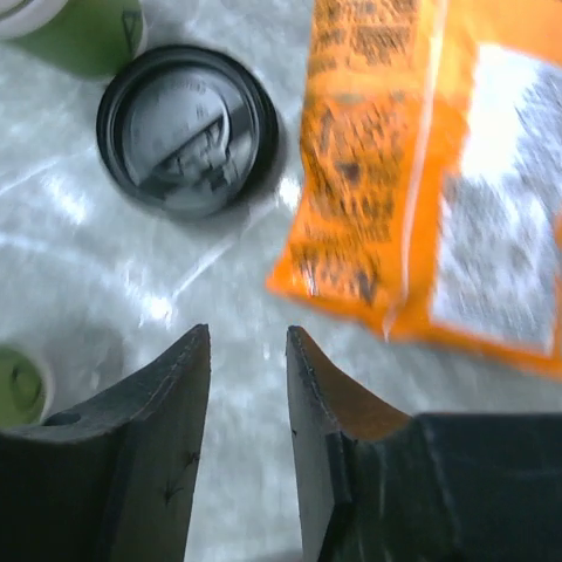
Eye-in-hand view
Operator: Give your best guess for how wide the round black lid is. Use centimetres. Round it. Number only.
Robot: 10
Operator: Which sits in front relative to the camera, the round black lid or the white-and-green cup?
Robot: white-and-green cup
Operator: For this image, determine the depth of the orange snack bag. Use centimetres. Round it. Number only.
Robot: 24
